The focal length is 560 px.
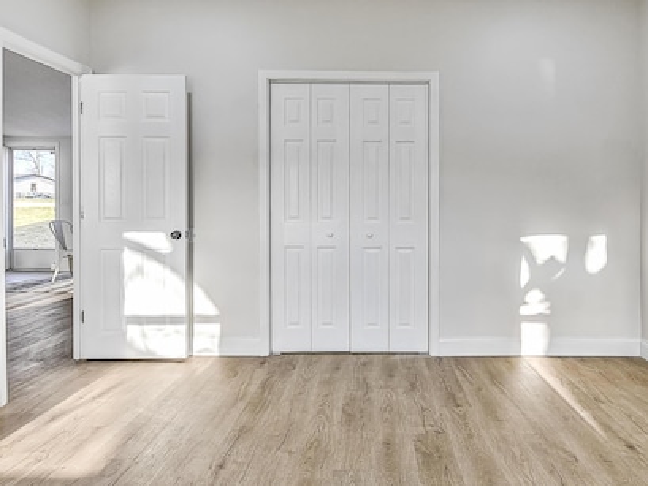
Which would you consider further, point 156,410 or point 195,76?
point 195,76

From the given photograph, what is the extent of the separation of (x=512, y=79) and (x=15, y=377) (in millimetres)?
4016

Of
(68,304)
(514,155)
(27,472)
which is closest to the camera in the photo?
(27,472)

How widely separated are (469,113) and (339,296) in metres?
1.69

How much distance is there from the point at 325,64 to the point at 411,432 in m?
2.64

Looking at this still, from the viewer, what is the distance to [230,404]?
3335 mm

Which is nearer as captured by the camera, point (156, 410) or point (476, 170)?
point (156, 410)

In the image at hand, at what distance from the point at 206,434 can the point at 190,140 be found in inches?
86.0

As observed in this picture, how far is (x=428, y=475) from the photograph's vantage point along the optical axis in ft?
7.83

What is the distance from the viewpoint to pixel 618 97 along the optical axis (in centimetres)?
386

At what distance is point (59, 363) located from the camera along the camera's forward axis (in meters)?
4.34

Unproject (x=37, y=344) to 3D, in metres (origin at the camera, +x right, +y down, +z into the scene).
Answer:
(-2.34, 0.82, 4.99)

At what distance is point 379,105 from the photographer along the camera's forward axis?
4.11m

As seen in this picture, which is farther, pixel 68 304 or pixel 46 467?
pixel 68 304

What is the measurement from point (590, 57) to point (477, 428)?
2806 mm

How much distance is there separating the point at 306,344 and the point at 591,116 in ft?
8.99

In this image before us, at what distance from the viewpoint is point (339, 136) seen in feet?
13.6

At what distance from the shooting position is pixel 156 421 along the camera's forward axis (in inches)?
124

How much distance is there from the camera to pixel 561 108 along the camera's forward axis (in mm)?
3909

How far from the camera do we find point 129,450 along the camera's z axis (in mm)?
2808

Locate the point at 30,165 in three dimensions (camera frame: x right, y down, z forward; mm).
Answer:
(-5210, -1425, 10680)

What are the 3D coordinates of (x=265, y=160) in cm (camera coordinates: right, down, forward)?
(-42, -62, 417)

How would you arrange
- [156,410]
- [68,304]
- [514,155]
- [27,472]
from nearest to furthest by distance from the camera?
[27,472], [156,410], [514,155], [68,304]
